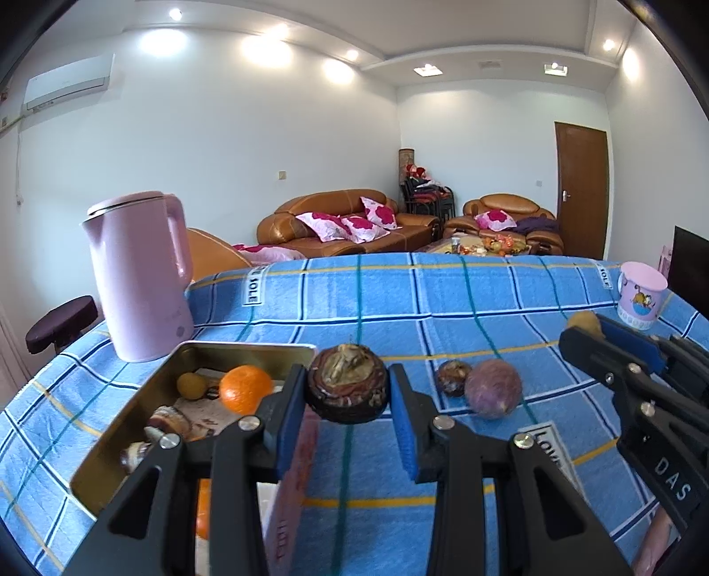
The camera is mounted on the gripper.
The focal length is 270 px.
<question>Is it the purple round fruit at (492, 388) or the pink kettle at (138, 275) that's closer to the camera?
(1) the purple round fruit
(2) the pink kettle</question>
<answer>(1) the purple round fruit</answer>
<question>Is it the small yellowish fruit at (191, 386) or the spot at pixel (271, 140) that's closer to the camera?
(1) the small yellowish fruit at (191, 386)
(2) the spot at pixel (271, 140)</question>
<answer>(1) the small yellowish fruit at (191, 386)</answer>
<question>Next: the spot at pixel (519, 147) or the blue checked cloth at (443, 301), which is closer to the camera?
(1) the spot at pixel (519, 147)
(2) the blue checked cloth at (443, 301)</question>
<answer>(2) the blue checked cloth at (443, 301)</answer>
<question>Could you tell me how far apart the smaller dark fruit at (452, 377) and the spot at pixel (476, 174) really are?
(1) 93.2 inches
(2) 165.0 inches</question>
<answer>(2) 165.0 inches</answer>
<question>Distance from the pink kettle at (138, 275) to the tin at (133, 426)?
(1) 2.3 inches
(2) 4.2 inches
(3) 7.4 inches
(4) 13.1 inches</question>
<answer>(3) 7.4 inches</answer>
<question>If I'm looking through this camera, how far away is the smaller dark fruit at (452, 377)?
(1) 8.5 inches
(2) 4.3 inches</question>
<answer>(1) 8.5 inches</answer>
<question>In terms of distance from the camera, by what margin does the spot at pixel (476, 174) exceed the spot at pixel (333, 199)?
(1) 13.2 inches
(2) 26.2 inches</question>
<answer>(2) 26.2 inches</answer>
